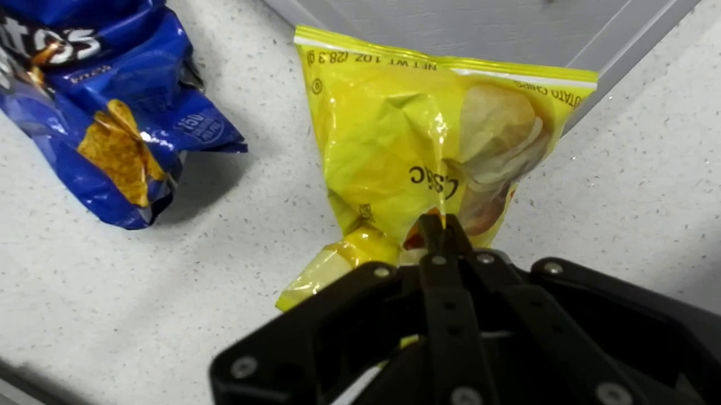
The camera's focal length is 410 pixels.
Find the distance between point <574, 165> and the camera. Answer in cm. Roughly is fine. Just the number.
24
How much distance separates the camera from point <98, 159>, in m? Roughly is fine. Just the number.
0.18
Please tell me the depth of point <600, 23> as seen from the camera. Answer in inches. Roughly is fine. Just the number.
8
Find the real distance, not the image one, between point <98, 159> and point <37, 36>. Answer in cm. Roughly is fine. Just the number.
6
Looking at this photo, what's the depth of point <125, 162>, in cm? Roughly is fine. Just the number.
18
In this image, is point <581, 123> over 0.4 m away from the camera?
no
